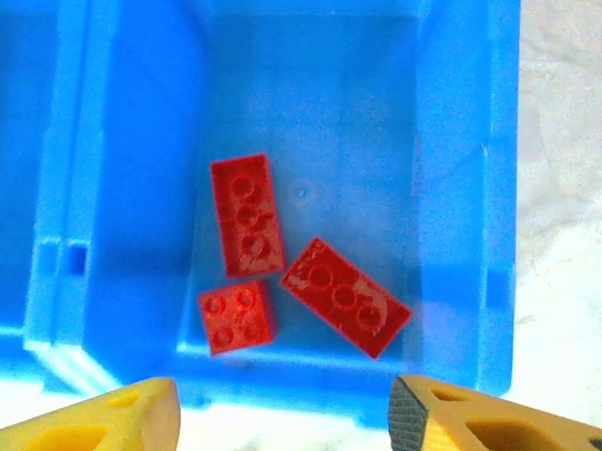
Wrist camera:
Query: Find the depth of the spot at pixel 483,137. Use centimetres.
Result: about 15.4 cm
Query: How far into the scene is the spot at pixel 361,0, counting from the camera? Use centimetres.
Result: about 25.7 cm
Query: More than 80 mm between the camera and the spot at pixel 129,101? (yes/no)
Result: yes
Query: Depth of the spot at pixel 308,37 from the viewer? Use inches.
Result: about 10.5 in
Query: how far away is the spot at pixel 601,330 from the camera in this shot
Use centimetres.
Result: about 24.4 cm
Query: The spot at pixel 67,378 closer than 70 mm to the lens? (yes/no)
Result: no
